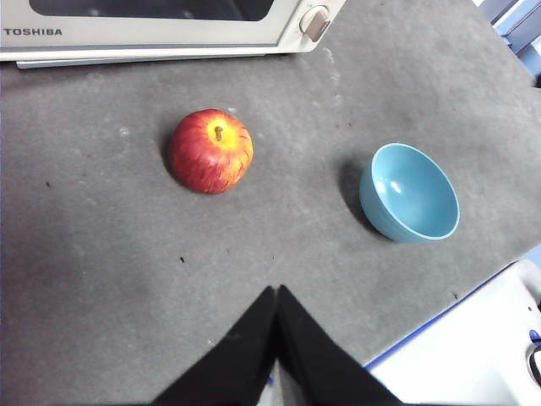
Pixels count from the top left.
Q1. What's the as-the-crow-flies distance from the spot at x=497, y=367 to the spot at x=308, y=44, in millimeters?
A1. 448 millimeters

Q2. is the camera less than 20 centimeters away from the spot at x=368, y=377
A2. yes

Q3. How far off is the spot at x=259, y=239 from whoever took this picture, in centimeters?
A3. 38.0 centimeters

